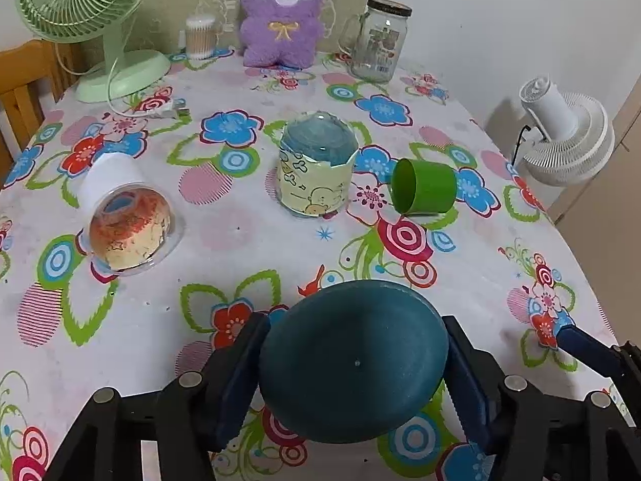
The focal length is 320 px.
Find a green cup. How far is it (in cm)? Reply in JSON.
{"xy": [424, 187], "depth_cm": 26.9}
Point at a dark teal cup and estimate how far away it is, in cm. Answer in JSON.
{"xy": [352, 363], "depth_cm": 8.9}
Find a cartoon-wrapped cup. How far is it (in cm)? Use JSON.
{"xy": [315, 171], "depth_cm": 23.1}
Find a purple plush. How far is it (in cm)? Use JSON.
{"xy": [281, 8], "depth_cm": 38.8}
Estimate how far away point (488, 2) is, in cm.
51.8
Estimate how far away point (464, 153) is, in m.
0.408
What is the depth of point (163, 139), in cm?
30.2
